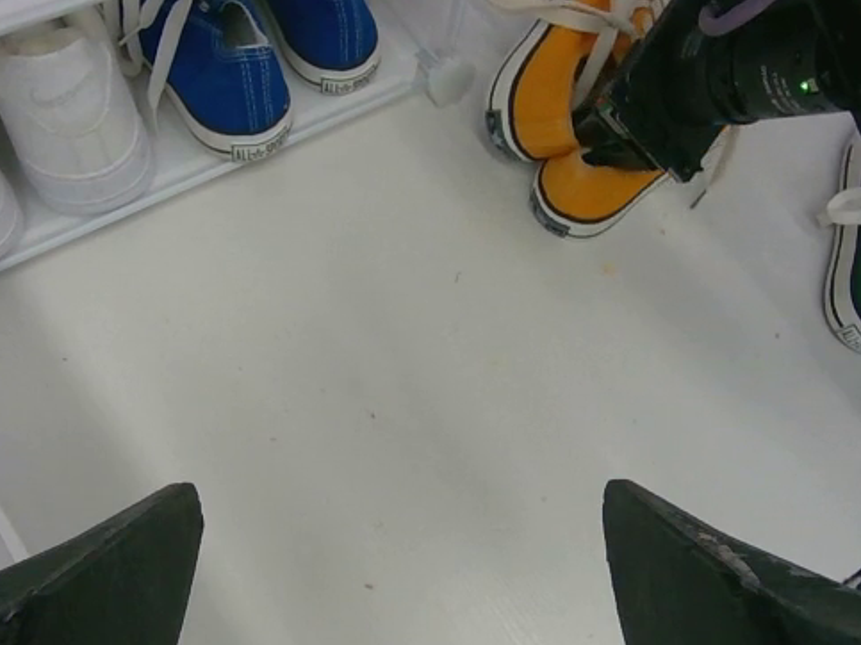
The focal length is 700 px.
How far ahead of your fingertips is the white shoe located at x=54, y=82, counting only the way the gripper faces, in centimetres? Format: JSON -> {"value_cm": 26.5}
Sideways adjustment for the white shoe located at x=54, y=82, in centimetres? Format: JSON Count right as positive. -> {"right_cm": -17.3}
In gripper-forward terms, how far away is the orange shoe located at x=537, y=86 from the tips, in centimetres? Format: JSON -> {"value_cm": 36.8}
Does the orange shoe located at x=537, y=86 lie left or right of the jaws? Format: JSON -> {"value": "right"}
